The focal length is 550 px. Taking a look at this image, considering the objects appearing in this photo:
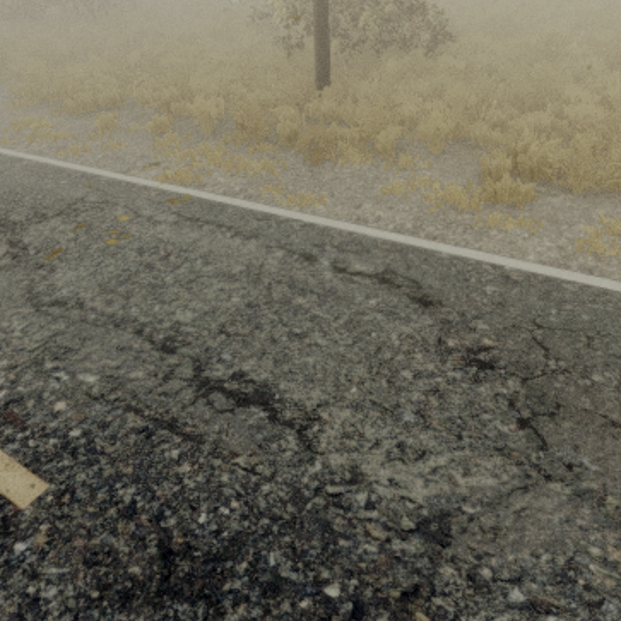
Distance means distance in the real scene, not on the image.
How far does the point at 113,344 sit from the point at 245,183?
3460mm

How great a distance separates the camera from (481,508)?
3.06 m

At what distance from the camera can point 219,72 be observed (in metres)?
11.0

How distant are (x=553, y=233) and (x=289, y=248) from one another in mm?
2710

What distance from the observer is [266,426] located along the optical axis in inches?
145

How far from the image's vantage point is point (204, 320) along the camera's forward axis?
463 centimetres

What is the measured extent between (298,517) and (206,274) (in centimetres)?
268

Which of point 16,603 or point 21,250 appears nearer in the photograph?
point 16,603

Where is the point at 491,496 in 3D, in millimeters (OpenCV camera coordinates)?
(982, 979, 3107)

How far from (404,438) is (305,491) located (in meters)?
0.67

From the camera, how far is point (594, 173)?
19.1 ft

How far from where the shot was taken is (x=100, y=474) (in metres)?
3.54

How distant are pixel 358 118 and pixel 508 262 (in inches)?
178

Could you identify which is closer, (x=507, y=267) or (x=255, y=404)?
(x=255, y=404)

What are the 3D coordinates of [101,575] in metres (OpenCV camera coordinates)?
(-1.05, 1.31, 3.06)

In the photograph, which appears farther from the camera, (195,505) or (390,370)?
(390,370)

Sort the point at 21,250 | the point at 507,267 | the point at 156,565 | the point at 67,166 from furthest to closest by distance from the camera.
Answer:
1. the point at 67,166
2. the point at 21,250
3. the point at 507,267
4. the point at 156,565

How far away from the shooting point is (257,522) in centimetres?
317

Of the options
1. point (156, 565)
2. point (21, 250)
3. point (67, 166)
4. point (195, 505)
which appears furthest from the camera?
point (67, 166)

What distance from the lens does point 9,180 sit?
7.81 m

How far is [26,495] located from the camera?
137 inches

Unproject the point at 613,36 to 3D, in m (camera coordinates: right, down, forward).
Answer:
(6.20, -5.58, 10.25)

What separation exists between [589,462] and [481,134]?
17.3ft
